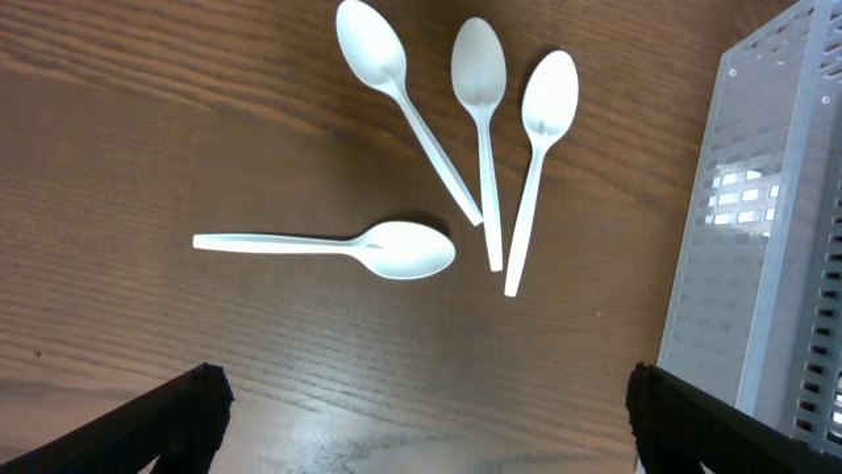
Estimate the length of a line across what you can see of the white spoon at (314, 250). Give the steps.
True size: about 15.3 cm
Endpoints: (220, 250), (454, 250)
Size in the image = 454 - 220 = 234 px
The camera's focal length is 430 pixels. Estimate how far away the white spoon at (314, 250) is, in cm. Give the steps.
Distance = focal length * true size / size in the image = 430 * 15.3 / 234 = 28.1 cm
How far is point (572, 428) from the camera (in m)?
0.299
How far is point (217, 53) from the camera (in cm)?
28.0
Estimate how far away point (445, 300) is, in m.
0.292
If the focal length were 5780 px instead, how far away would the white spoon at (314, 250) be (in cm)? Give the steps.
Distance = focal length * true size / size in the image = 5780 * 15.3 / 234 = 377.9 cm
